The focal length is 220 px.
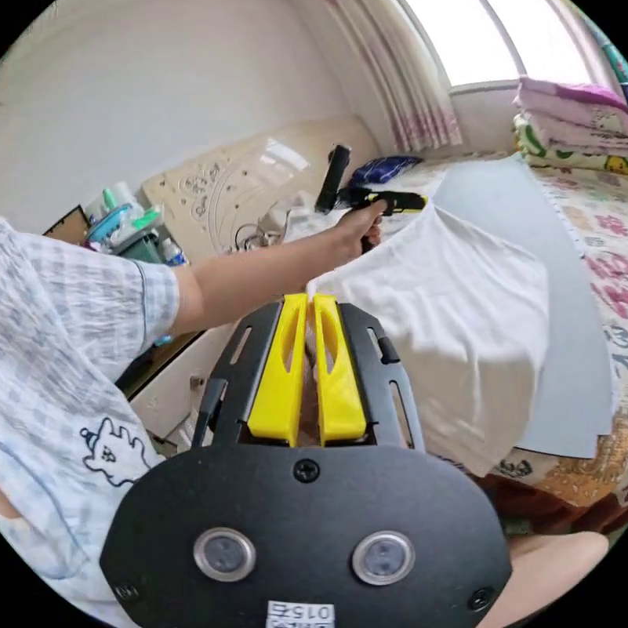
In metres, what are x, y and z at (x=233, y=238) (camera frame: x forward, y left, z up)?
(1.346, 0.531, 0.493)

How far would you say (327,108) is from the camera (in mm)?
1743

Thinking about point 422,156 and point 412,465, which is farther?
point 422,156

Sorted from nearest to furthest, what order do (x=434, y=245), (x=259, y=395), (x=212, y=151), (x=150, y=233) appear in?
(x=259, y=395) < (x=434, y=245) < (x=150, y=233) < (x=212, y=151)

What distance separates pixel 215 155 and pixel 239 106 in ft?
1.924

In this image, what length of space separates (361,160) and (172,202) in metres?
1.903

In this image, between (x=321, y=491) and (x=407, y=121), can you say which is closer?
(x=321, y=491)

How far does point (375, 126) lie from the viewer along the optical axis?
197.5 cm

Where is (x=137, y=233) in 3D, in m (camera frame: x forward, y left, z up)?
(0.755, 0.788, 0.351)

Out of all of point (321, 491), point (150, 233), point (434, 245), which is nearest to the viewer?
point (321, 491)

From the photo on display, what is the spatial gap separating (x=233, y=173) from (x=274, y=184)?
325 mm

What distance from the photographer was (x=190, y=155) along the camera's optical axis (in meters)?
1.123

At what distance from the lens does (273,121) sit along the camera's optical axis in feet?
4.699

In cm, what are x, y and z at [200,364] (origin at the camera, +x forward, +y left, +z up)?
(78.0, 43.7, -19.8)

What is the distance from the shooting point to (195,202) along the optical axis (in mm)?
1181

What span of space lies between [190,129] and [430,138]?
221.7 centimetres

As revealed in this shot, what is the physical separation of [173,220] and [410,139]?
241.7 centimetres

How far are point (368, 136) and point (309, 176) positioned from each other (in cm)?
122.1

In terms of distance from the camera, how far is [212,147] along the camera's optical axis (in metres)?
1.197

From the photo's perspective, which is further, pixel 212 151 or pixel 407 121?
pixel 407 121

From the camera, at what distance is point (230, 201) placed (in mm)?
1305

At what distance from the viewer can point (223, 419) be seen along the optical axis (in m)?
0.062

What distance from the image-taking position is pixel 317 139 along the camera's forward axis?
1.685 meters
